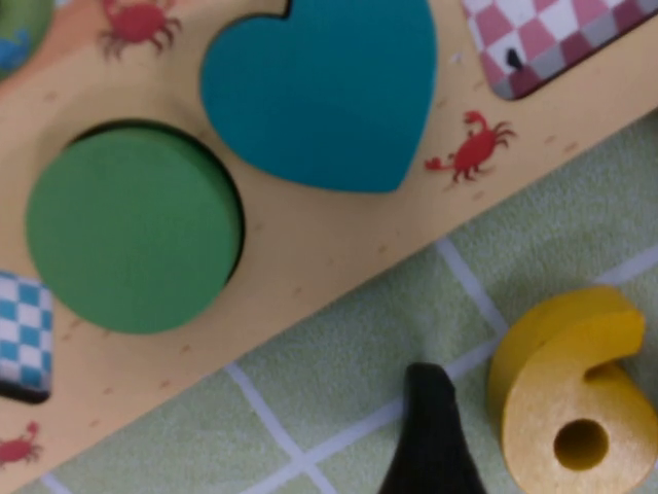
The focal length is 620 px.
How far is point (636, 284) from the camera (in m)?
0.112
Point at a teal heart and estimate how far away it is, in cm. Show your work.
Pixel: (319, 92)
Endpoints: (202, 96), (432, 96)
Span in the image = 432 − 202 = 230 px
Real span ≈ 3.5 cm
Depth = focal length × real span / span in the image = 620 × 3.5 / 230 = 9.4 cm
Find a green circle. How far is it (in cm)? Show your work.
Pixel: (136, 213)
Endpoints: (62, 153), (210, 302)
Span in the image = √((210 − 62)² + (302 − 153)²) = 210 px
Real span ≈ 3.3 cm
Depth = focal length × real span / span in the image = 620 × 3.3 / 210 = 9.7 cm
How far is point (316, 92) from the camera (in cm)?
9.5
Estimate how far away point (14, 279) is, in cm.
11.3
